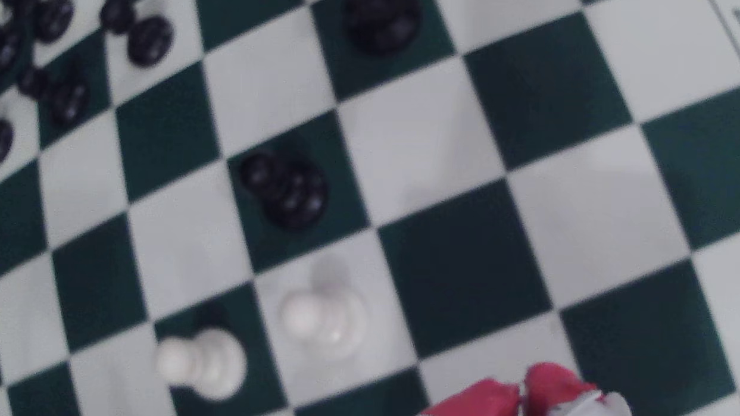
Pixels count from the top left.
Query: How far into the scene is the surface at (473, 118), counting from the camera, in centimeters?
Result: 19.7 cm
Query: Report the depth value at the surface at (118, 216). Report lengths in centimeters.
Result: 22.3 cm
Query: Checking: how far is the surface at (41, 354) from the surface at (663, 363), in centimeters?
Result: 19.4 cm
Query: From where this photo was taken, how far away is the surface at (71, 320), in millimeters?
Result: 220 mm
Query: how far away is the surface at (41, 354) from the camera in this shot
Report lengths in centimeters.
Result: 22.1 cm
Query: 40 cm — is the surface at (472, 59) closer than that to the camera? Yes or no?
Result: Yes
